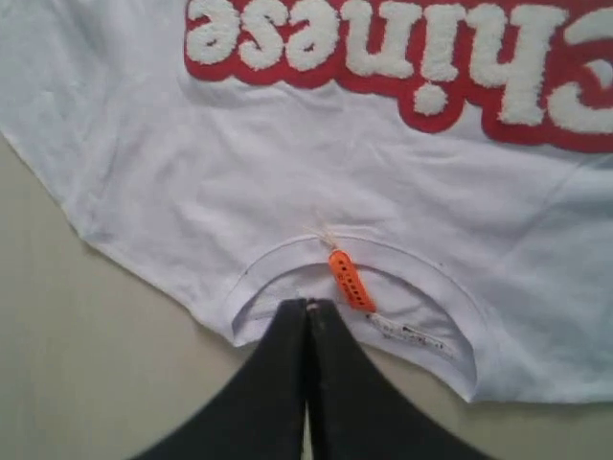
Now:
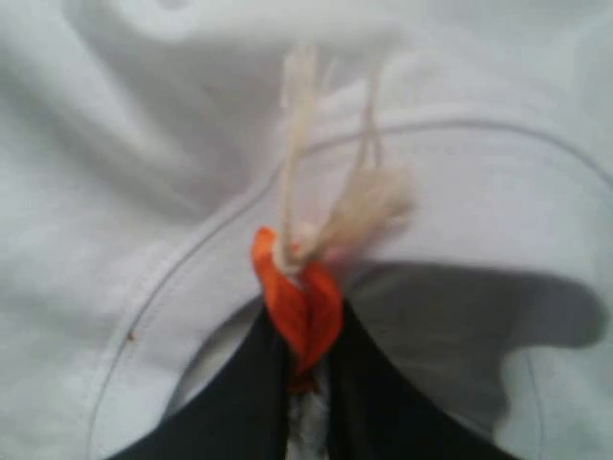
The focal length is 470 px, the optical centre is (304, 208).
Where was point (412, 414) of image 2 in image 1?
on the gripper
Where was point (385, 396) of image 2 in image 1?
on the gripper
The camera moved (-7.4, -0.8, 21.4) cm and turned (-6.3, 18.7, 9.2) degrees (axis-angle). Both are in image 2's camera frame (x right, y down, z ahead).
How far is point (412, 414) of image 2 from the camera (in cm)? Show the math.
In image 1: it moves with the camera, so can't triangulate
Estimated depth ≈ 7.0 cm
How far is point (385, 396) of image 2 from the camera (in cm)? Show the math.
In image 1: it moves with the camera, so can't triangulate
Estimated depth ≈ 7.5 cm
